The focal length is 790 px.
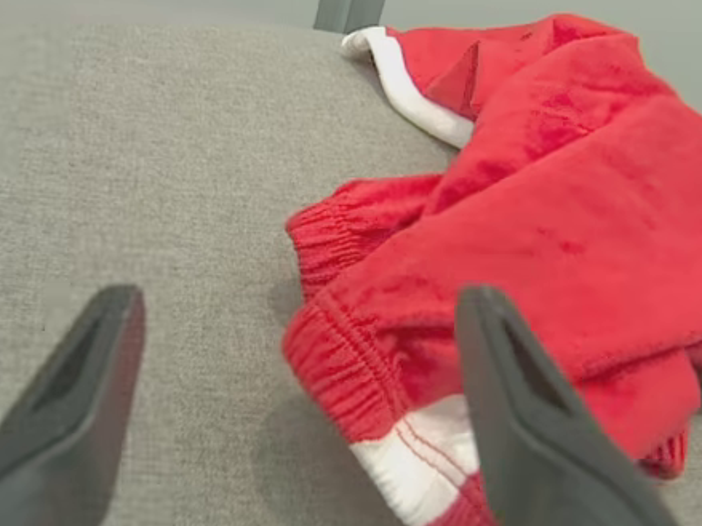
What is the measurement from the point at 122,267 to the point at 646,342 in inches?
5.81

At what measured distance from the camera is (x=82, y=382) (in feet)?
0.285

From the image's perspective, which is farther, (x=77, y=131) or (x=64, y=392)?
(x=77, y=131)

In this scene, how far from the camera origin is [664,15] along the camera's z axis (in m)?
0.816

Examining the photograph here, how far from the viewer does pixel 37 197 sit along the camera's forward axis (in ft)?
0.811

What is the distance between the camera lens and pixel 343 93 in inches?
14.59

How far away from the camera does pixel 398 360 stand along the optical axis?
0.182m

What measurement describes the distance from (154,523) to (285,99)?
219mm

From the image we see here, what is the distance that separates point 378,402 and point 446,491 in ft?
0.080

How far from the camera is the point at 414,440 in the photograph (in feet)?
0.566

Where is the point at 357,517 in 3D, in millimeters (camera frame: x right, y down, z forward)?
(2, 63, 194)

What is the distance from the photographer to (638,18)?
0.811 m

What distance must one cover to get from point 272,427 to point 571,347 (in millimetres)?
78

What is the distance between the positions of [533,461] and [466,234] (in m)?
0.122

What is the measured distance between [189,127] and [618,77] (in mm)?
161

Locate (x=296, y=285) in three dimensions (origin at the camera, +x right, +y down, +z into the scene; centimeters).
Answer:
(-1.7, 0.7, 24.9)

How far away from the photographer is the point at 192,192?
272 mm

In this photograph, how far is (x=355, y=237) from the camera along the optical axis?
9.16 inches

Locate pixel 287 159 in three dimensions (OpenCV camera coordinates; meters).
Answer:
(-0.025, -0.041, 0.306)
